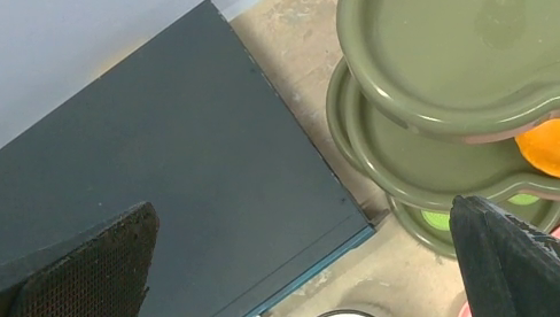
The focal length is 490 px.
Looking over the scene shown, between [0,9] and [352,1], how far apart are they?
35.8cm

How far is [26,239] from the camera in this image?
1.667 feet

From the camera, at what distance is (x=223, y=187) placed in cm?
46.3

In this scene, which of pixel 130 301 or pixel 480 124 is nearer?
pixel 130 301

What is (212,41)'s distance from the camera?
498 millimetres

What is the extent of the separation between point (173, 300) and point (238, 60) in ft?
0.75

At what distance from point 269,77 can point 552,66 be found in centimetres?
34.3

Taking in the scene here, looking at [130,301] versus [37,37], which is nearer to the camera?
[130,301]

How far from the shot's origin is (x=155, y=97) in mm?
502

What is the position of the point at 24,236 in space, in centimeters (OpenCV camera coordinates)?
(-24.3, 7.3, 51.0)

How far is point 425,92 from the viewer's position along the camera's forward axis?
222mm

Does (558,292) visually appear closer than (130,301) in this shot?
Yes

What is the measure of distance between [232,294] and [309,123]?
0.18 metres

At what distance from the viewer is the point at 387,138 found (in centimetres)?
33.5

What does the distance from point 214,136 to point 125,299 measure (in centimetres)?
35.0

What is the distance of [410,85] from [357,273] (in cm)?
27.0

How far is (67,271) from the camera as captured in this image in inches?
4.03

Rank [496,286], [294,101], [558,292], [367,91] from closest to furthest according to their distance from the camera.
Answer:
[558,292], [496,286], [367,91], [294,101]

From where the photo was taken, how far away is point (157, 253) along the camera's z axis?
46.8cm

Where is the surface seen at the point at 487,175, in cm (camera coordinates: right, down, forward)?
(13.4, 1.1, 30.8)

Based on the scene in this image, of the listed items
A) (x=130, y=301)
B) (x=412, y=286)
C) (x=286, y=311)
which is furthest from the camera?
(x=286, y=311)

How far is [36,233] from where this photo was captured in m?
0.51

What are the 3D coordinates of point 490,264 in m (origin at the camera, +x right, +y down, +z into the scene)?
(0.050, 0.025, 0.114)
